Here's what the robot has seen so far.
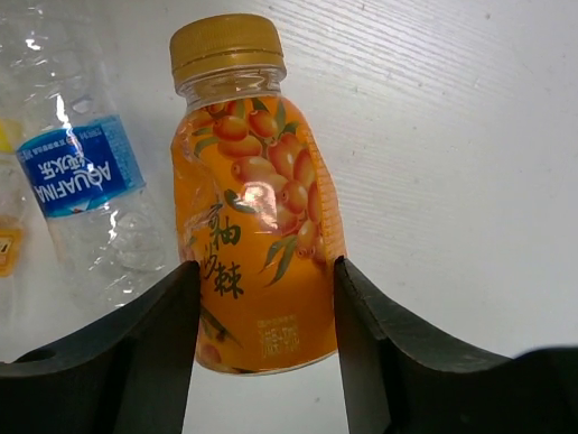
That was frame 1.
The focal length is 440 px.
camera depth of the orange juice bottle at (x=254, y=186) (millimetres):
135
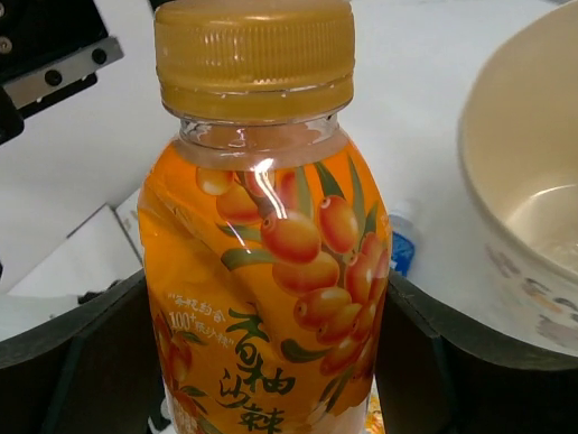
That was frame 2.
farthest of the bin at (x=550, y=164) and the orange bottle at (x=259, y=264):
bin
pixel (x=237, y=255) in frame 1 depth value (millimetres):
134
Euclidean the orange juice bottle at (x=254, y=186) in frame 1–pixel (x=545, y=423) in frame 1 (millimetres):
109
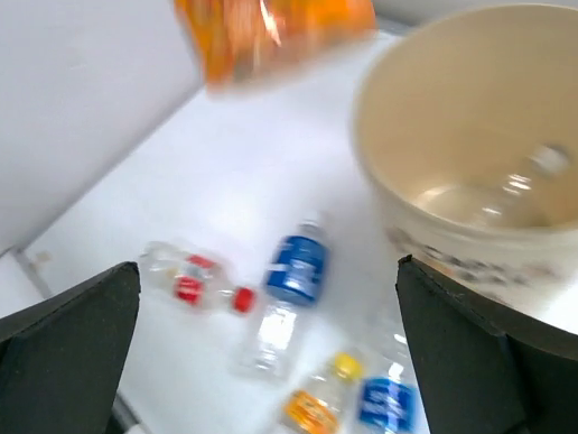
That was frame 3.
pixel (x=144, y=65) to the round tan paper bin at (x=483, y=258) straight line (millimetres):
630
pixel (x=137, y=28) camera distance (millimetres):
696
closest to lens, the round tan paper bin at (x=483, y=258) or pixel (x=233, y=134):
round tan paper bin at (x=483, y=258)
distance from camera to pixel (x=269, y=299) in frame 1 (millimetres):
134
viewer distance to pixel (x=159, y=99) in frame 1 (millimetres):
277
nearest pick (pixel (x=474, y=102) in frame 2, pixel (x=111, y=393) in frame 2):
pixel (x=111, y=393) in frame 2
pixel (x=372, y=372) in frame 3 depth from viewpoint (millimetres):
490
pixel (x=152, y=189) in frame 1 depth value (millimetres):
289
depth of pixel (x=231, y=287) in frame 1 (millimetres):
135
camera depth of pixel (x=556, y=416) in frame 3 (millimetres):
62
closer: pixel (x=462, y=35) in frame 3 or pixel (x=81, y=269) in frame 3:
pixel (x=462, y=35) in frame 3
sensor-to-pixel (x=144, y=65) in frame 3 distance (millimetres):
735
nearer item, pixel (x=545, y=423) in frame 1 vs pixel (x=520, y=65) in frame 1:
pixel (x=545, y=423) in frame 1
